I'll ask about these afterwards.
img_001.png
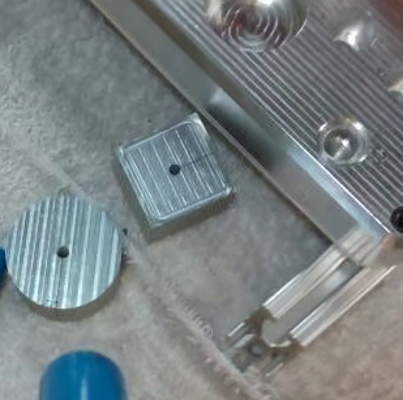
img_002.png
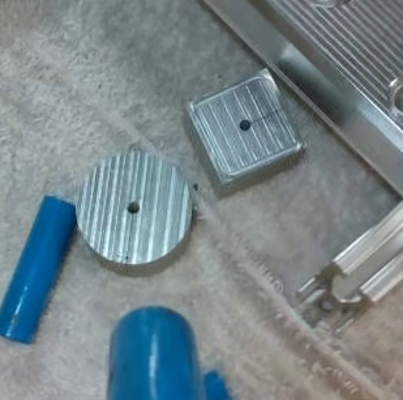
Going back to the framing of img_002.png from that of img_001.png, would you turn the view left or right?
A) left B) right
A
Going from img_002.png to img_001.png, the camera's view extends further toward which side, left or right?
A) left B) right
B
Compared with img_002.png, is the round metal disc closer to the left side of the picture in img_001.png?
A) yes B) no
A
